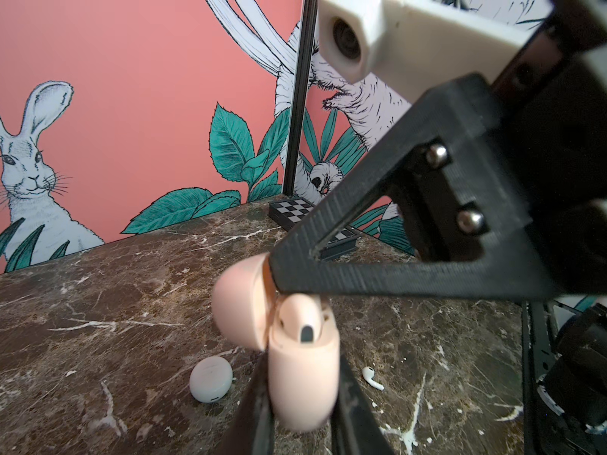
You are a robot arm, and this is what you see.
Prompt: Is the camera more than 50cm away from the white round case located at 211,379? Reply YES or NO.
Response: NO

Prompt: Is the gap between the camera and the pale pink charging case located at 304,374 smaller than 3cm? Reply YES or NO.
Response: NO

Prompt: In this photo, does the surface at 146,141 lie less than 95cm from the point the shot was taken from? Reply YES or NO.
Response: YES

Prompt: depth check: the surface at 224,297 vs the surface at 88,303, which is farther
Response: the surface at 88,303

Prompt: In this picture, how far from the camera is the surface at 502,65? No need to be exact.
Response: 8cm

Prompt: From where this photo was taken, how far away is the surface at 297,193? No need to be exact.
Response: 97cm

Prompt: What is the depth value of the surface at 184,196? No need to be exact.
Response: 67cm

